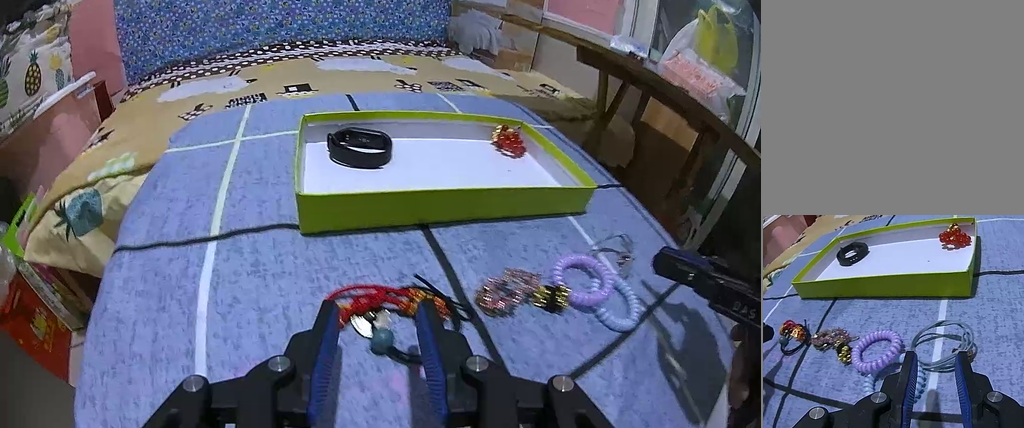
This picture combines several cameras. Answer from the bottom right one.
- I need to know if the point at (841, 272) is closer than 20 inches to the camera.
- Yes.
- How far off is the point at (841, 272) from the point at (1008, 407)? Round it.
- Approx. 13 inches.
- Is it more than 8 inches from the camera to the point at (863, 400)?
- No.
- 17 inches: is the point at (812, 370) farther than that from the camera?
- No.
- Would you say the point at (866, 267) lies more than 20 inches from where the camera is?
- No.
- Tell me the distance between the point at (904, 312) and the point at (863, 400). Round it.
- Approx. 6 inches.
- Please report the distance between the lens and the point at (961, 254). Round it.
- Approx. 10 inches.
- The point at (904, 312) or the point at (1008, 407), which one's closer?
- The point at (1008, 407).
